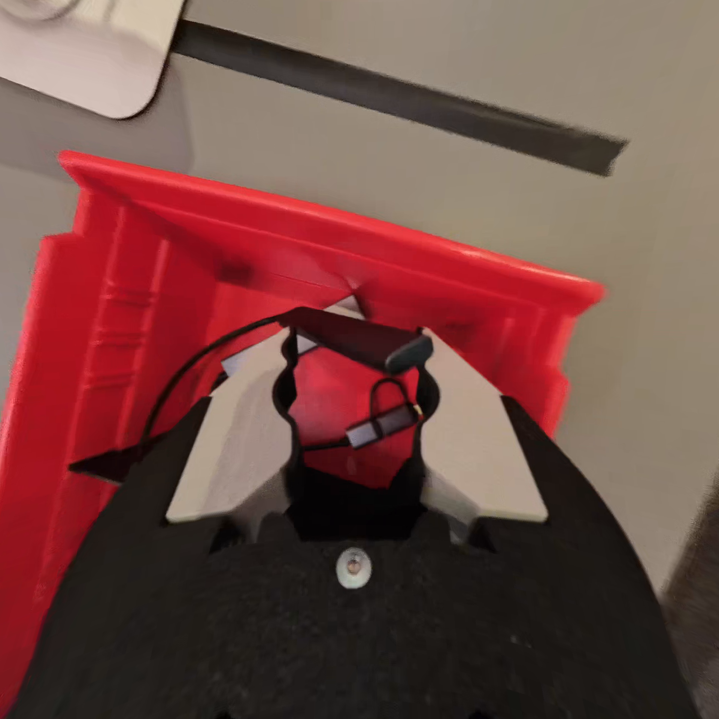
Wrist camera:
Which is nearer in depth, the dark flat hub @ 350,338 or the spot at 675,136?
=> dark flat hub @ 350,338
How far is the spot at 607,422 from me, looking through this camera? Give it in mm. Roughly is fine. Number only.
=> 202
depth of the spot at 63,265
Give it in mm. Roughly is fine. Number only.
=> 129
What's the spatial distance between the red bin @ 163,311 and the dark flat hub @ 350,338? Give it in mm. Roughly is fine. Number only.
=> 132
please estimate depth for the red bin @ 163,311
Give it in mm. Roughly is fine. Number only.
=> 182
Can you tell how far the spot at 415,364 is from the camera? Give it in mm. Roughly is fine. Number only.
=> 105
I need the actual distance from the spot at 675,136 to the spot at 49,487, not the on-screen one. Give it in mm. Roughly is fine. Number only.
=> 406
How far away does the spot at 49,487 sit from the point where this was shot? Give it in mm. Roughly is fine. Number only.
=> 148
